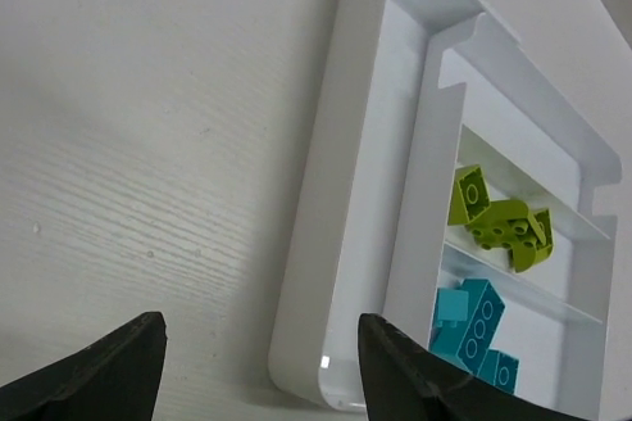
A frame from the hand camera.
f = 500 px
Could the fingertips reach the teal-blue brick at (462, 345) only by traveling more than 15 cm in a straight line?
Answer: yes
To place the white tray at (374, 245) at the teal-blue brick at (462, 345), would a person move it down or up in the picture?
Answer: down
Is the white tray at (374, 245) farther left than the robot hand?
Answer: no
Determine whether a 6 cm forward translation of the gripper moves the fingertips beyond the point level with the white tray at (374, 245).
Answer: no
